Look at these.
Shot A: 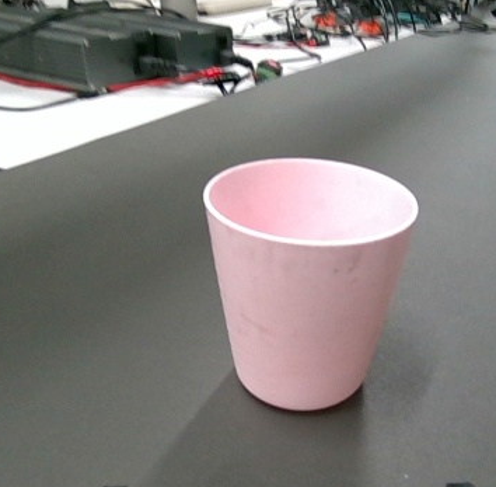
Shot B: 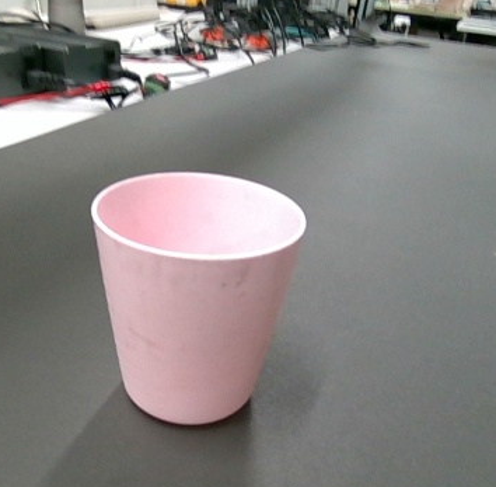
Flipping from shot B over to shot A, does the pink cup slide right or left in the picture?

right

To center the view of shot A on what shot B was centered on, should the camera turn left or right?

right

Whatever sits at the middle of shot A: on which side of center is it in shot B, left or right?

left

